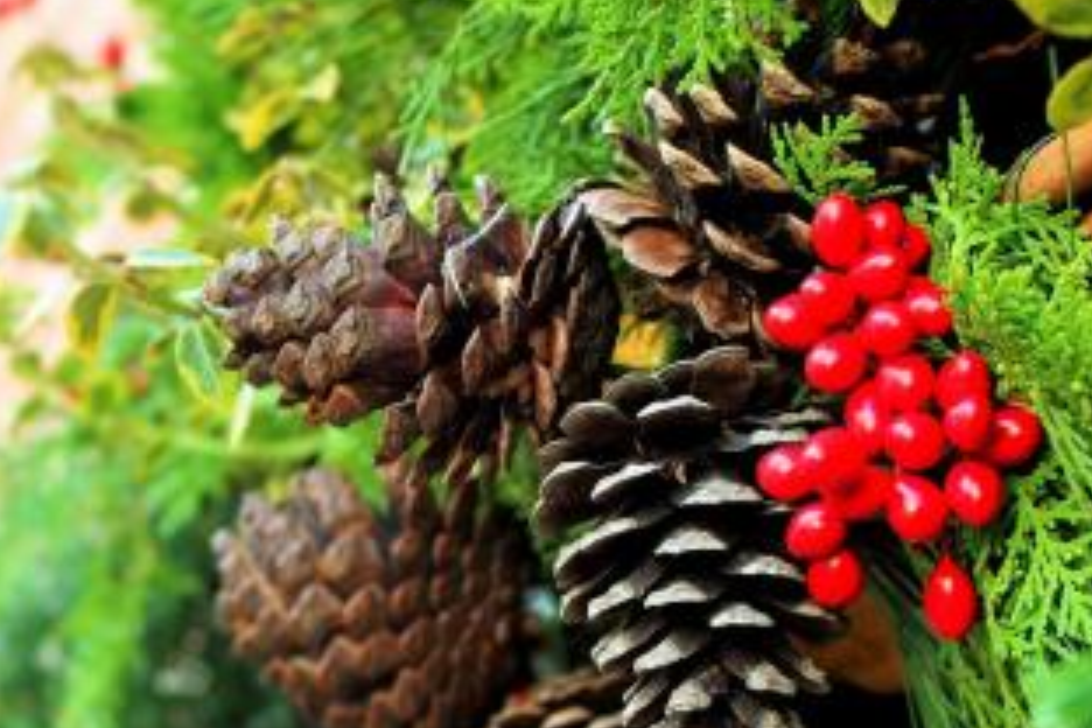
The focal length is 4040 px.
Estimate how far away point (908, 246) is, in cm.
82.7
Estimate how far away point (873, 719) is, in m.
0.99
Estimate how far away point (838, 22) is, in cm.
85.7
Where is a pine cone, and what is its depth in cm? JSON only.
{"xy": [687, 554], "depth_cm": 82.3}
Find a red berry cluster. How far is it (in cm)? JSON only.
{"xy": [887, 411], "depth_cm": 81.3}
